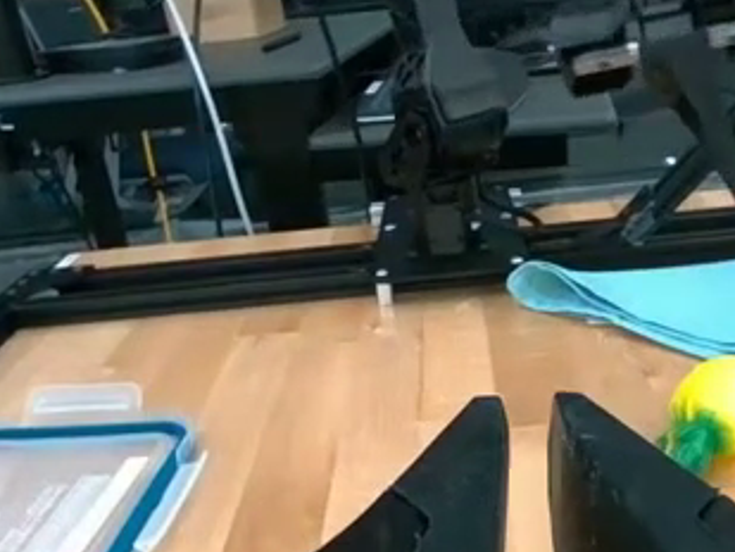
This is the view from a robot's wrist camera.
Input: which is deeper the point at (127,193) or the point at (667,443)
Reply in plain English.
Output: the point at (127,193)
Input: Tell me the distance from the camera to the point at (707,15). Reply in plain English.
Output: 12.8 inches, roughly.
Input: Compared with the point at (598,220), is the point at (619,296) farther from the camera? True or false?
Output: False.
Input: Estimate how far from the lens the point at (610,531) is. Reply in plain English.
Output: 2.8 inches from the camera.
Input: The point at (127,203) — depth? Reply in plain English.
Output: I'd say 95.8 inches.
